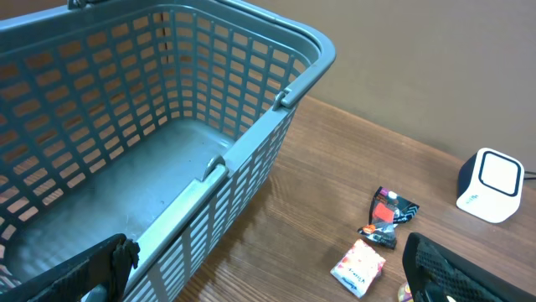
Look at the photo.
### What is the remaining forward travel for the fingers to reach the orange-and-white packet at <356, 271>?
approx. 214 millimeters

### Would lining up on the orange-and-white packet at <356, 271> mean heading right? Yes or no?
yes

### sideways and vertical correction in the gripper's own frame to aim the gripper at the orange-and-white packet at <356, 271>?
right by 132 millimeters, down by 265 millimeters

